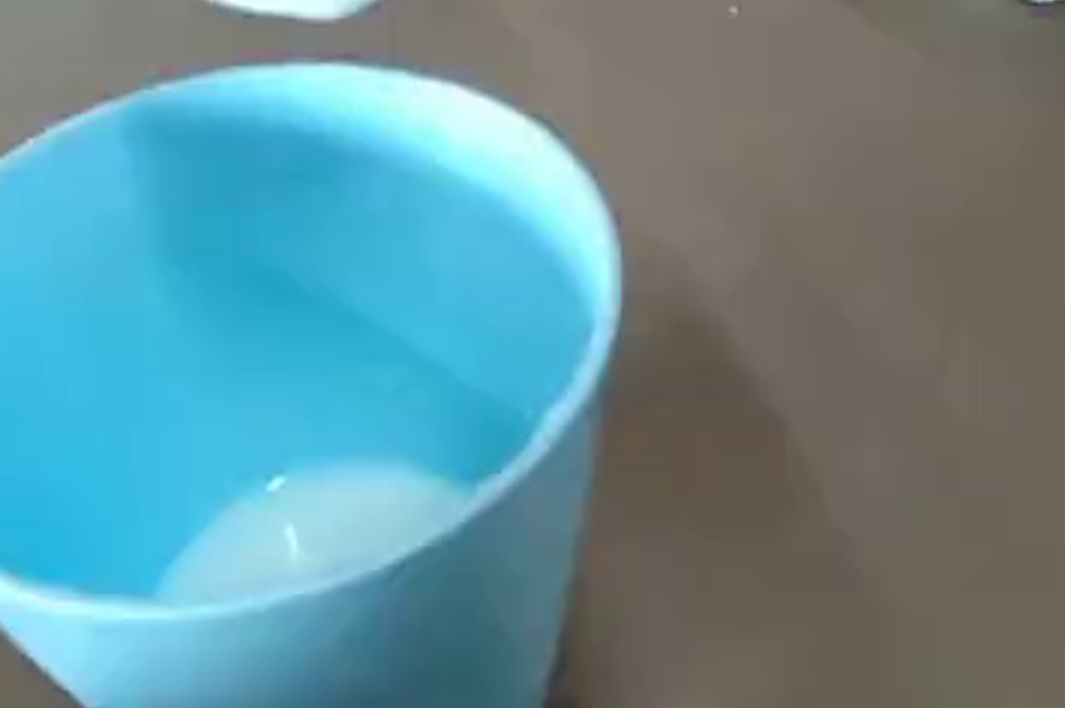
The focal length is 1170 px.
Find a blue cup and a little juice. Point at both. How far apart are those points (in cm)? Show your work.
Blue cup: pixel (250, 412), depth: about 16.5 cm
Little juice: pixel (322, 526), depth: about 17.1 cm
Difference in the image plane: about 2.0 cm
Depth difference = 17.1 - 16.5 = 0.6 cm
Distance = sqrt(difference in the image plane^2 + depth difference^2) = sqrt(2.0^2 + 0.6^2) = 2.1 cm
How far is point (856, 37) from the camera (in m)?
0.281
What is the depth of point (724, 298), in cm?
22.5
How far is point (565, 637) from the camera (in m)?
0.178
